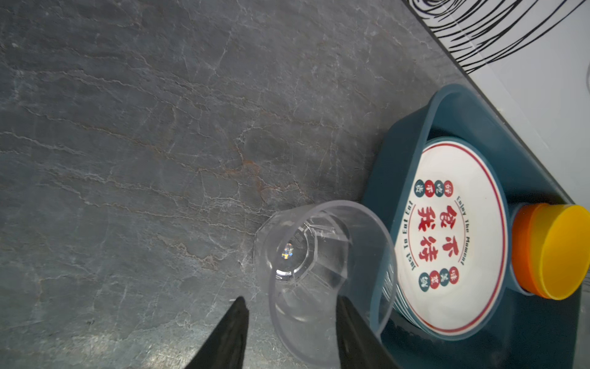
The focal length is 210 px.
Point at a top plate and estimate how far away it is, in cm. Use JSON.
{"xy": [451, 245], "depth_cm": 24.5}
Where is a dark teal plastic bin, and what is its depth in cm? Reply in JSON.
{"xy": [527, 337], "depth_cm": 29.6}
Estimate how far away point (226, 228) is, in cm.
17.9
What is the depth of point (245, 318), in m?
0.087
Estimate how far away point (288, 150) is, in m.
0.204
